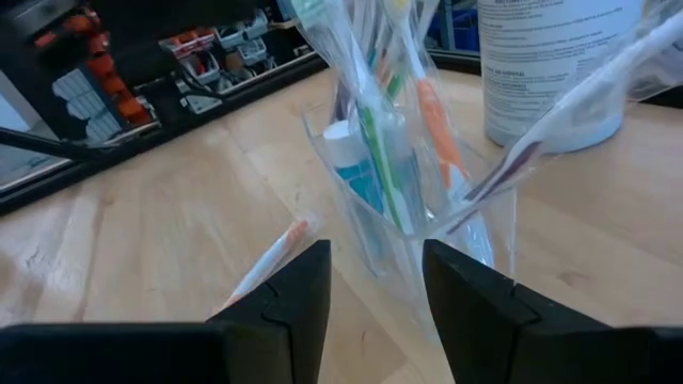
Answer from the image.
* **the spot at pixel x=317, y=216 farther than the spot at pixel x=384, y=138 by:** 159 millimeters
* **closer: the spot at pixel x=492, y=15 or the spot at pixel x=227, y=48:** the spot at pixel x=492, y=15
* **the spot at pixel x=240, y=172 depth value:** 415 millimeters
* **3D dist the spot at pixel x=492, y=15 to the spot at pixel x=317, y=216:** 203 millimeters
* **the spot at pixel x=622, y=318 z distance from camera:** 165 millimeters
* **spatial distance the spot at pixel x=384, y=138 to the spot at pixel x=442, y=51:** 428 millimeters
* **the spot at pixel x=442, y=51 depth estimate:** 504 millimeters
